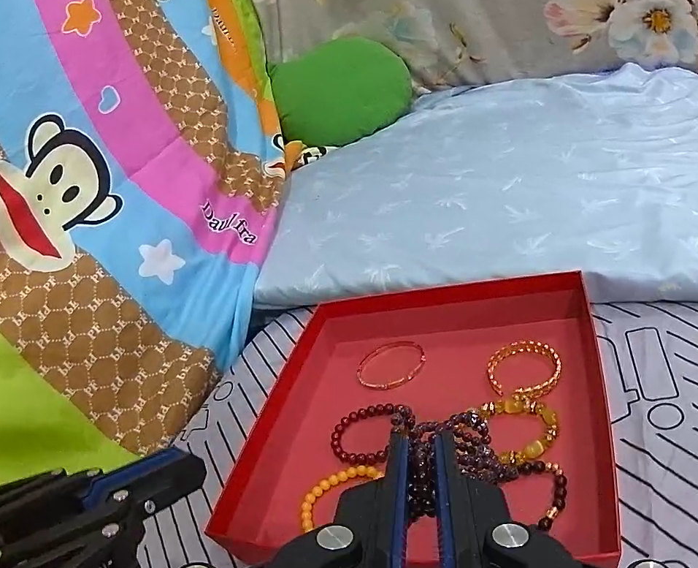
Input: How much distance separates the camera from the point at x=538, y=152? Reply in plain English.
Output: Seen from the camera, the point at x=538, y=152 lies at a depth of 23.6 inches.
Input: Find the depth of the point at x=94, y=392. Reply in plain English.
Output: From the lens, the point at x=94, y=392 is about 17.2 inches away.
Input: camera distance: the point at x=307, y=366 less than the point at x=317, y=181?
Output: yes
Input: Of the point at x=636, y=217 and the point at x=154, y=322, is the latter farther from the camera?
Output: yes
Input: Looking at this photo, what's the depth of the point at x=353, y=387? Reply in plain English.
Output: Seen from the camera, the point at x=353, y=387 lies at a depth of 15.1 inches.
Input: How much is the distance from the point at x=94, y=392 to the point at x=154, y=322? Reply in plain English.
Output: The 3D distance between the point at x=94, y=392 and the point at x=154, y=322 comes to 4.4 inches.
